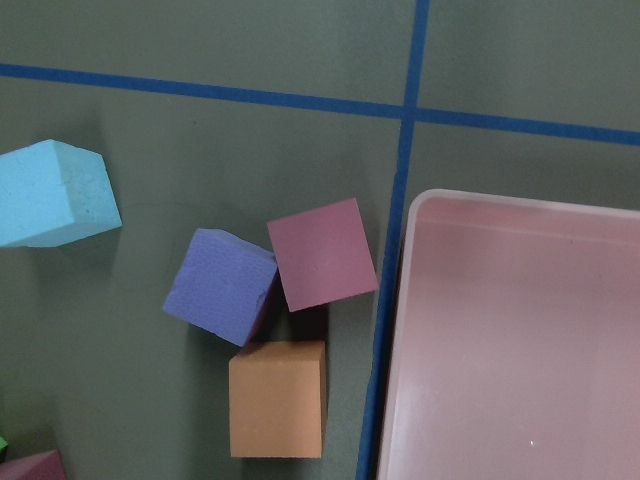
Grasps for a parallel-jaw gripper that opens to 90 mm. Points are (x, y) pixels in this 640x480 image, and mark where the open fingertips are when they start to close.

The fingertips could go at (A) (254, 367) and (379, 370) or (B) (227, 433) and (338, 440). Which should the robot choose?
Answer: B

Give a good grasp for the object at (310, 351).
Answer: [[225, 393], [340, 393]]

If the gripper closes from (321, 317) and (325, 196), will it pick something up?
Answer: Yes

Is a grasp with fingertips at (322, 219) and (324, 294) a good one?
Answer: No

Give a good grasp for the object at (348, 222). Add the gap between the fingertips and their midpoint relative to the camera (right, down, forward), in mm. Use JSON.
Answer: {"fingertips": [[269, 270], [382, 241]], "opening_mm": 80, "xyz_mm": [4, 12, 316]}

